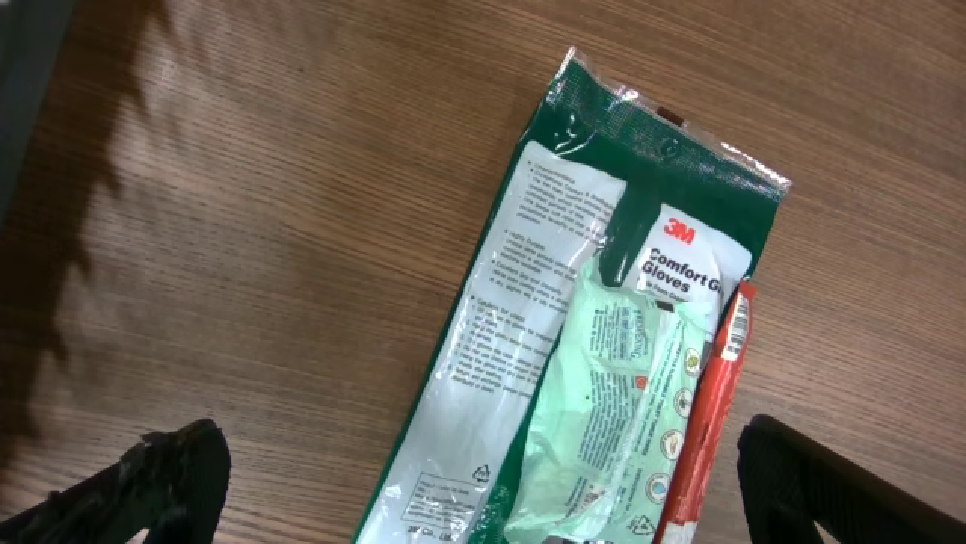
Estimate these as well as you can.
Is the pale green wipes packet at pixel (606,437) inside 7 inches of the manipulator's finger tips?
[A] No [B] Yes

B

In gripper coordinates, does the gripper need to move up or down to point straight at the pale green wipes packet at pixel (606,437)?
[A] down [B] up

A

